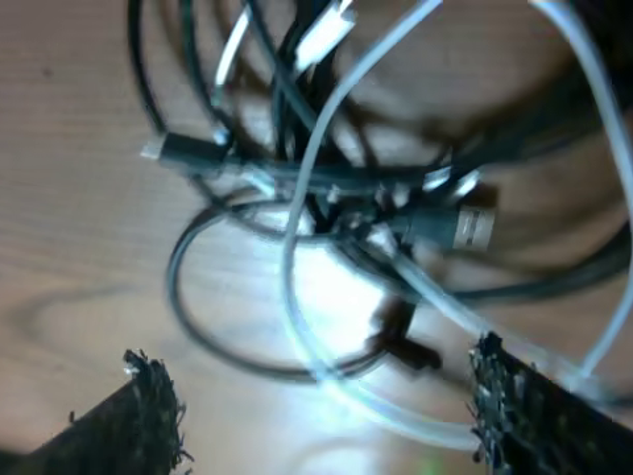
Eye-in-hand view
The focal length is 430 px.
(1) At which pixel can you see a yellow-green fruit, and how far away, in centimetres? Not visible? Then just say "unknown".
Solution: unknown
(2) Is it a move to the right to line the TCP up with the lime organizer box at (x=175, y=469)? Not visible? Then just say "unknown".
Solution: unknown
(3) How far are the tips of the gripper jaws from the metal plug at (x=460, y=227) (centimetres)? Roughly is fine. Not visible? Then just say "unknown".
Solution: approximately 8 centimetres
